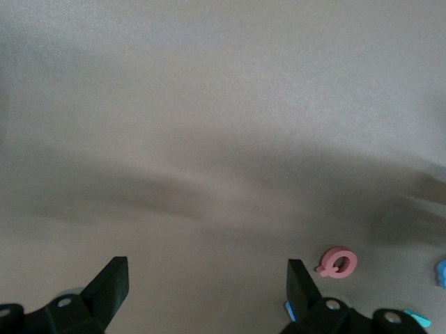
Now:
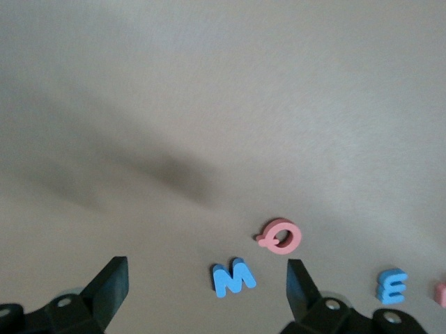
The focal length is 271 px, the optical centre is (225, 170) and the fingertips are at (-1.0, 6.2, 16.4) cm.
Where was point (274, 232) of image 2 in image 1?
[333, 261]
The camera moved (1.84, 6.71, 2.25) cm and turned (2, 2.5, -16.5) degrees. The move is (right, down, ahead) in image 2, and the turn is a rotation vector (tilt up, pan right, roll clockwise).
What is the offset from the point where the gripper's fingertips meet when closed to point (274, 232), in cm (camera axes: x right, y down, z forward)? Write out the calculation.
Match in image 1: (333, 261)
Lens distortion: small
Without the rotation = (333, 261) rotated by (-2, -2.5, 16.5) degrees = (290, 296)
Disparity in y = 296 - 232 = 64 px
Pixels from centre = 296 - 170 = 126 px
Depth = (focal length * move down - pixels from centre * move ahead) / disparity = (271 * 6.71 - 126 * 2.25) / 64 = (1818.41 - 283.5) / 64 = 1534.91 / 64 = 24.0 cm
Right of the camera = (x - centre x) * depth / focal length = (274 - 225) * 24.0 / 271 = 4.3 cm
Down from the camera = (y - centre y) * depth / focal length = (232 - 170) * 24.0 / 271 = 5.5 cm
From the fingertips = (right, down, depth) - fingertips = (4.3, 5.5, 24.0) - (-1.0, 6.2, 16.4) = (5.3, -0.7, 7.6) cm
Between the fingers? no
